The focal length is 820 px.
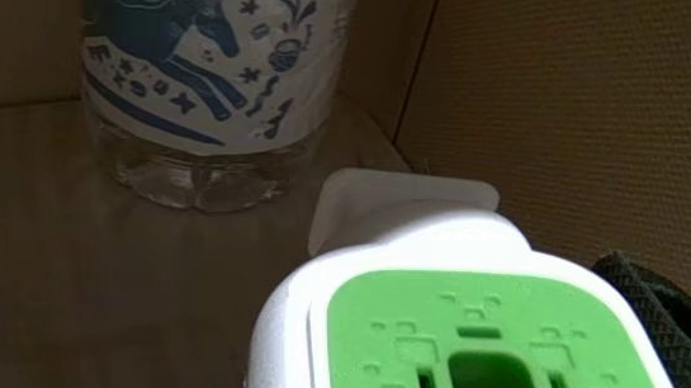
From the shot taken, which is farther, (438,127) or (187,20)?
(438,127)

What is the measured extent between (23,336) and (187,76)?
0.070m

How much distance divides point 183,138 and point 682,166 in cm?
10.6

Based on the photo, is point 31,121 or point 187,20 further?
point 31,121

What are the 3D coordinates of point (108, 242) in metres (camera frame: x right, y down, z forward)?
(-0.060, 0.012, 0.201)

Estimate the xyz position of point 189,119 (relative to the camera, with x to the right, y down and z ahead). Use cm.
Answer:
(-3.7, -1.7, 19.3)

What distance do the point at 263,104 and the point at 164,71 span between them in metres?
0.024

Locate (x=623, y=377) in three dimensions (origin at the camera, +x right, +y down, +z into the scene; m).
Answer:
(0.027, 0.018, 0.085)

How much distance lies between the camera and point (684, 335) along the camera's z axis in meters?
0.102

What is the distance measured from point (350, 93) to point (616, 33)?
0.103m

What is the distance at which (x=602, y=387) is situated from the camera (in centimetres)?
8.3

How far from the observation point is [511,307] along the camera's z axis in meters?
0.090

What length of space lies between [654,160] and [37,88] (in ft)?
0.543

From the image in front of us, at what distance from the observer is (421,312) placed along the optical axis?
8.7 centimetres

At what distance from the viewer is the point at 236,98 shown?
0.627 feet

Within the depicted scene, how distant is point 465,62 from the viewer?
8.83 inches

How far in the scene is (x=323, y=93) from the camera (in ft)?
0.692

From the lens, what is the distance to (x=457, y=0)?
8.87 inches

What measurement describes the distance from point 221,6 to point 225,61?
0.043 ft

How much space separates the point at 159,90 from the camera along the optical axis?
0.620 feet
